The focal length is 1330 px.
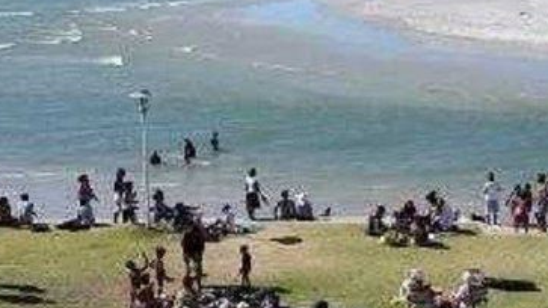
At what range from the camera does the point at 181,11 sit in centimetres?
7714

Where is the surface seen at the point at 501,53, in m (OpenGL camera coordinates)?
(9.86, 4.35, -57.06)

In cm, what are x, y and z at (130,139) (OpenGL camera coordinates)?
(-409, 41, -3834)

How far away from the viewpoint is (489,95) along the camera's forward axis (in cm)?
4530

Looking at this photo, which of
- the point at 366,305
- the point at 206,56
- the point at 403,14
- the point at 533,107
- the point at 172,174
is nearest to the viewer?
the point at 366,305

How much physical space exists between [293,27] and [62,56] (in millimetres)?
14335

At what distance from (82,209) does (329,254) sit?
18.1ft

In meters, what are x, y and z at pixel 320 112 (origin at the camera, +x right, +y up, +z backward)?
(1.49, 1.32, -42.21)

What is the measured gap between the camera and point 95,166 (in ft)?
115

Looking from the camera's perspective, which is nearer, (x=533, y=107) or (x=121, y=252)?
(x=121, y=252)

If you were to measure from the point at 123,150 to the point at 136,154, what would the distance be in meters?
0.61

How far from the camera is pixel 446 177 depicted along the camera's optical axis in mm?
33520

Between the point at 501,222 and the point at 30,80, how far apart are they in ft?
85.0

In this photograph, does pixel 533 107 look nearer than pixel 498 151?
No

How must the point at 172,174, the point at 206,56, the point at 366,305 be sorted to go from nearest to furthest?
the point at 366,305, the point at 172,174, the point at 206,56

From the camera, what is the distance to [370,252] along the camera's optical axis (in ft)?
73.8

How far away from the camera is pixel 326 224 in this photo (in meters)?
25.1

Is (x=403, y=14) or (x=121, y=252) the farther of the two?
(x=403, y=14)

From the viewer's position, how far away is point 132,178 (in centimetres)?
3342

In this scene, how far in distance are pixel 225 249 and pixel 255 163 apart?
41.9ft

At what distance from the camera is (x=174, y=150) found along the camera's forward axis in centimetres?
3701

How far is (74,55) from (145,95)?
3417 cm

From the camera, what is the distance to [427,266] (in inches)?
859
